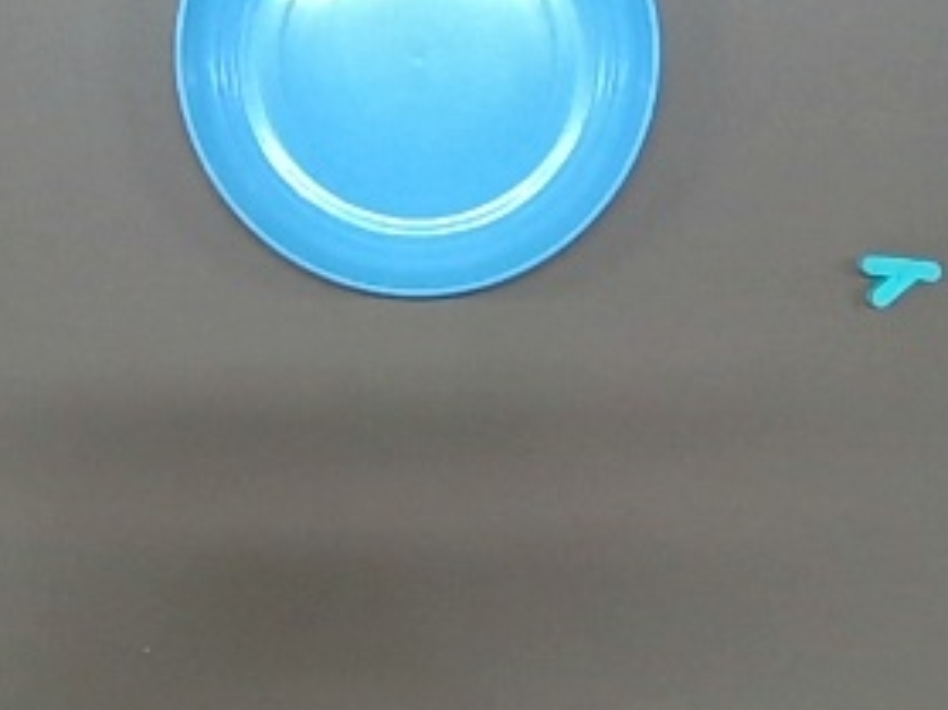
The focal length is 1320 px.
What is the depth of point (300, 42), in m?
0.552
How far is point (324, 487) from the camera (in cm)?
58.3
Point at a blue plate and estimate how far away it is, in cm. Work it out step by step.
Pixel: (419, 22)
Opposite edges: (178, 52), (657, 52)
Size in pixels = 657 − 178 = 479 px
Actual size ≈ 19.6 cm
Depth = focal length × actual size / size in pixels = 1320 × 19.6 / 479 = 54.0 cm
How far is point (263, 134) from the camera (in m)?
0.553
